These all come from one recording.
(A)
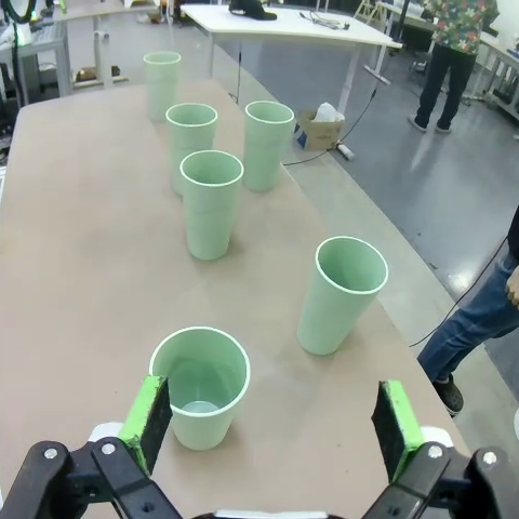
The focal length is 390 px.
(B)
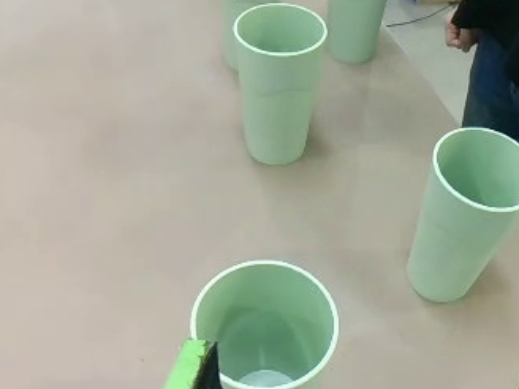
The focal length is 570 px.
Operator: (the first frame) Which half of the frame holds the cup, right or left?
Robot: right
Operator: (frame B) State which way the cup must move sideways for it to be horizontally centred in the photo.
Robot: left
